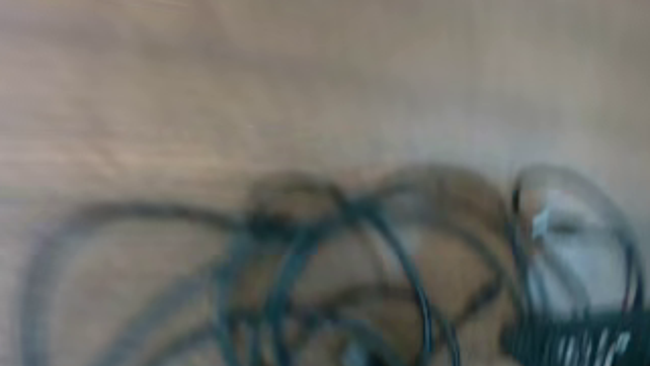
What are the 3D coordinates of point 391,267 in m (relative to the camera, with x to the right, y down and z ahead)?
(0.030, 0.038, 0.291)

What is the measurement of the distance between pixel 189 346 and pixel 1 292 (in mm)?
62

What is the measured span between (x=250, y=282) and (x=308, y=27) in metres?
0.107

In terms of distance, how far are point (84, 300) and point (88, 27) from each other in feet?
0.304

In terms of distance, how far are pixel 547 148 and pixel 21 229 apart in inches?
9.57

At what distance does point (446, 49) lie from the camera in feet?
1.031

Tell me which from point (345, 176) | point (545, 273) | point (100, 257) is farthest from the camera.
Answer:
point (545, 273)

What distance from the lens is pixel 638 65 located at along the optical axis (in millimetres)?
381

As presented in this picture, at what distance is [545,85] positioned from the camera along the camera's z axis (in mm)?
344

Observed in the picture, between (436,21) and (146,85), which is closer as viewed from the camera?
(146,85)

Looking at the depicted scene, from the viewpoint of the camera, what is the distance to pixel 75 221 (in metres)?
0.238

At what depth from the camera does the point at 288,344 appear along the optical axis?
267 mm

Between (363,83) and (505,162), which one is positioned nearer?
(363,83)

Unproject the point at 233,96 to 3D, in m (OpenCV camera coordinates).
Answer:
(-0.033, -0.033, 0.266)

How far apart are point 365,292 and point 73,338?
0.112 m

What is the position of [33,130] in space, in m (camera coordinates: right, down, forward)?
(-0.092, -0.016, 0.236)

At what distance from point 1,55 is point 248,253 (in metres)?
0.103

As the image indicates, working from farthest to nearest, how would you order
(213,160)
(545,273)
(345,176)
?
(545,273)
(345,176)
(213,160)

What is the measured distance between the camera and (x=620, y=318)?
10.52 inches

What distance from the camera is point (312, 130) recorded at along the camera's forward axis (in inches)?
11.00

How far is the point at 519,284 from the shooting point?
32.4 cm

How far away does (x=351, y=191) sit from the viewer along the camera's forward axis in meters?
0.285

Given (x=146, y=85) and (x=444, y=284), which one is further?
(x=444, y=284)
